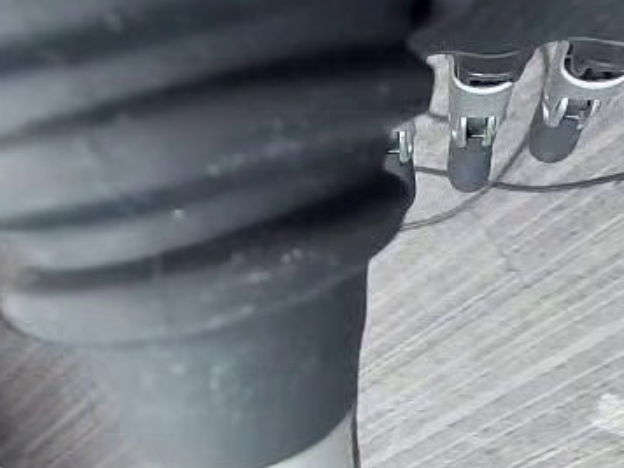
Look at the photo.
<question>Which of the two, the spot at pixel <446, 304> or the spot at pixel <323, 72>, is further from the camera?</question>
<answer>the spot at pixel <446, 304></answer>
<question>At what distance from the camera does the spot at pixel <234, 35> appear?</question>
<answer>5.1 cm</answer>
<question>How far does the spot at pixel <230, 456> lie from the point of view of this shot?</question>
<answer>6.2 cm</answer>
